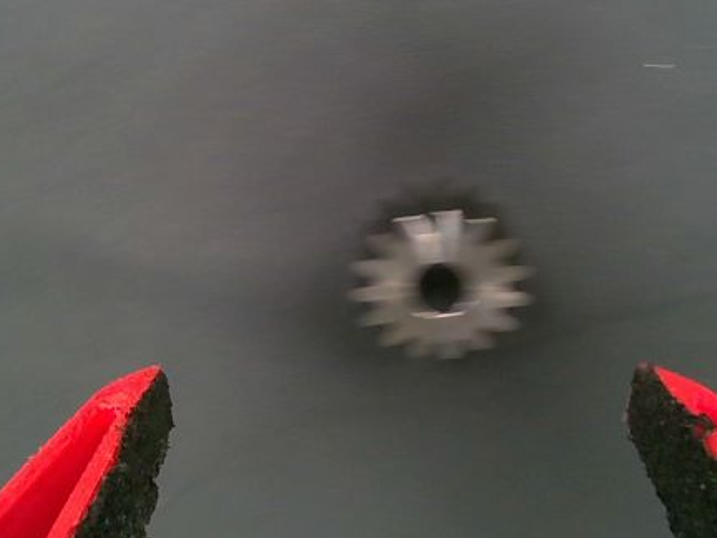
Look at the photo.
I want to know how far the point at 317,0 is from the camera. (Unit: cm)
~15.2 cm
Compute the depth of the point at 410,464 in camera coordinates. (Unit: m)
~0.218 m
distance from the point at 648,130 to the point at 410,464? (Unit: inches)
~5.0 in
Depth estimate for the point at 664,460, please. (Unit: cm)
~8.9 cm
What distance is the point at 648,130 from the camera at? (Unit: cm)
~16.3 cm
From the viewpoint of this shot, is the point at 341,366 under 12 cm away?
nope
